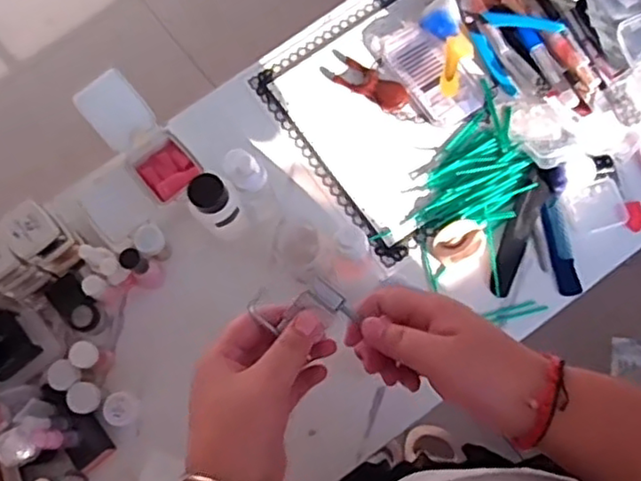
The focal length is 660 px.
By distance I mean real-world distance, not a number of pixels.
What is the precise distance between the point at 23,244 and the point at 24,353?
117mm

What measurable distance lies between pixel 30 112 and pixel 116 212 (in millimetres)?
1434

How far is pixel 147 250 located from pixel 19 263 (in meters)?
0.13

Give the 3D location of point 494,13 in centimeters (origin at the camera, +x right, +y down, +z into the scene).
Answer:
(20.2, -26.4, 76.9)

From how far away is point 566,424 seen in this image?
0.39 m

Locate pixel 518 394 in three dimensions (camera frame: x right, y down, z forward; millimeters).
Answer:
(118, 92, 393)

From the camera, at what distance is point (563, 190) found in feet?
2.33

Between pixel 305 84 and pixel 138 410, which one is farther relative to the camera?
pixel 305 84

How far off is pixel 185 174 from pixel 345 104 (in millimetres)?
204

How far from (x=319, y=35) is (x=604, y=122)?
0.34m

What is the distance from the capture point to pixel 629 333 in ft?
4.62

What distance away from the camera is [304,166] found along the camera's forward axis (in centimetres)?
75.7

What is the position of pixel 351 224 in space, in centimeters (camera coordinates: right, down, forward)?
(3.4, -1.8, 73.9)

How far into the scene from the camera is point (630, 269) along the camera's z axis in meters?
1.42

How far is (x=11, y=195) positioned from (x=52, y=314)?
149.9cm

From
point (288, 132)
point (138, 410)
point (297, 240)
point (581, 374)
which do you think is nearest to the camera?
point (581, 374)

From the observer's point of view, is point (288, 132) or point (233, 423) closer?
point (233, 423)

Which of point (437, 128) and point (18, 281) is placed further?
point (437, 128)

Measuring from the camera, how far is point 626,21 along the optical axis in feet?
2.37

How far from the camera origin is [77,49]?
1.86 m

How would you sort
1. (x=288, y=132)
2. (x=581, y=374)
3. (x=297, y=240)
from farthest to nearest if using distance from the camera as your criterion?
(x=288, y=132)
(x=297, y=240)
(x=581, y=374)

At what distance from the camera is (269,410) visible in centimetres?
40.9

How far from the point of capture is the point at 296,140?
0.77 meters
